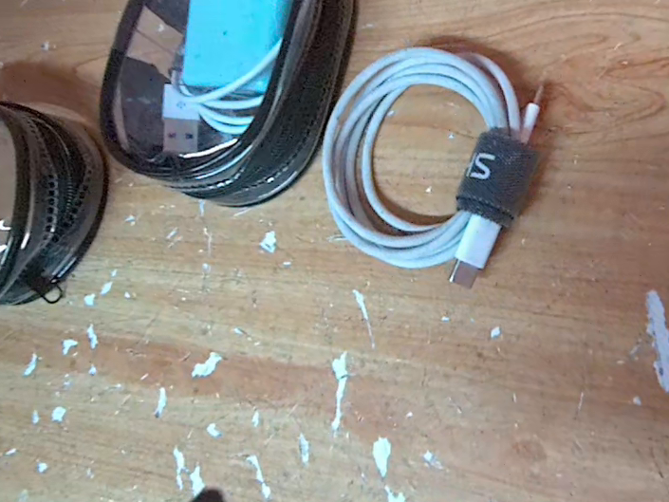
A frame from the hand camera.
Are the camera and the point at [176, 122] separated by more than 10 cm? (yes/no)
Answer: yes
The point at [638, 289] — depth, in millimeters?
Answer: Somewhere near 178 mm.
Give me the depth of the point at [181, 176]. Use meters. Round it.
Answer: 0.23 m from the camera.
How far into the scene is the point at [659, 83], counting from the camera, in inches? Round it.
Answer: About 7 in from the camera.
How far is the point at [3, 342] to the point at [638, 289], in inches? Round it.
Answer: Estimated: 10 in.
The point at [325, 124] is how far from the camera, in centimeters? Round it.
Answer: Roughly 24 cm from the viewpoint.
